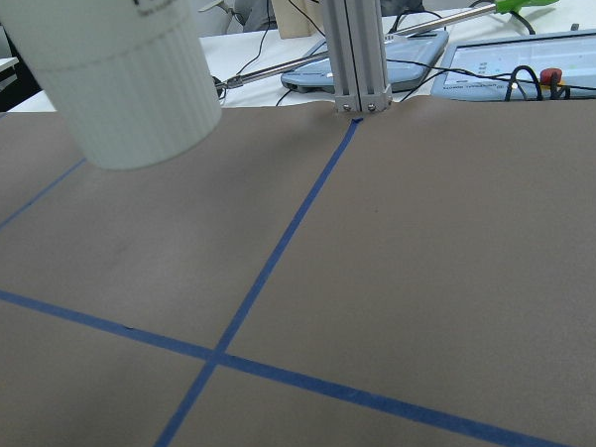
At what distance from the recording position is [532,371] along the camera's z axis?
0.28m

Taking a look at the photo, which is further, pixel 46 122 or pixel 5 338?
pixel 46 122

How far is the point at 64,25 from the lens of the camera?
18.6 centimetres

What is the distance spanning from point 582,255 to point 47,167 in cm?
69.7

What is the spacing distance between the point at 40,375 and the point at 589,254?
0.44 meters

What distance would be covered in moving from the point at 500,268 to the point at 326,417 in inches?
6.86

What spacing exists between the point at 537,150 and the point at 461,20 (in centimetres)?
63.1

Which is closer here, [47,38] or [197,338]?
[47,38]

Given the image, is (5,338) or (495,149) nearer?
(5,338)

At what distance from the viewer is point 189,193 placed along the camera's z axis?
1.771ft

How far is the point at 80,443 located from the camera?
313mm

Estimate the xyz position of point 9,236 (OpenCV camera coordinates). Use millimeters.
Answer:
(-355, 16, 559)

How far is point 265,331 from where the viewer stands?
355mm

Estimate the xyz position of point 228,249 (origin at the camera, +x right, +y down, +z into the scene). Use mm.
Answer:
(-67, 25, 443)

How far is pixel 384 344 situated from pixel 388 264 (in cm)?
7.9

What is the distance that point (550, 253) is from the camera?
352 millimetres

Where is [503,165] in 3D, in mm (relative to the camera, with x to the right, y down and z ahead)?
(199, -57, 448)

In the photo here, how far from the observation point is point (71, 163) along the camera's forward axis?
68.5 centimetres

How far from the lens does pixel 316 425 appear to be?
0.940ft

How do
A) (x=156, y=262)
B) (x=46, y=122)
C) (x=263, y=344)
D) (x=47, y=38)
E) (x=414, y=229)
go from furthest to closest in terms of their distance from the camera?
(x=46, y=122)
(x=156, y=262)
(x=414, y=229)
(x=263, y=344)
(x=47, y=38)

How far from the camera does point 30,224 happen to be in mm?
569

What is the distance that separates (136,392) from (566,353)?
29.5 cm

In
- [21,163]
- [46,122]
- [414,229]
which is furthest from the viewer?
[46,122]
